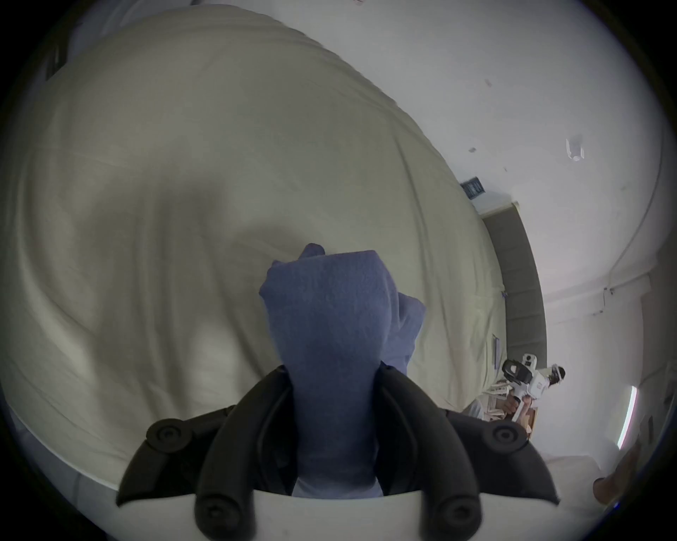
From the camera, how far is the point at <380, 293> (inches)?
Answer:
Somewhere near 3.7 in.
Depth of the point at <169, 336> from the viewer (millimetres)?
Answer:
101 mm or so.
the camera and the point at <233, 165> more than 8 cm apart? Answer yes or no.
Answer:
yes
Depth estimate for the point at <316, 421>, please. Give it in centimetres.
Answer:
Maybe 7.7 cm.
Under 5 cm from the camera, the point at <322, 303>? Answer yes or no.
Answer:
no
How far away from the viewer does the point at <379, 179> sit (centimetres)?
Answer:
30.9 cm, roughly.
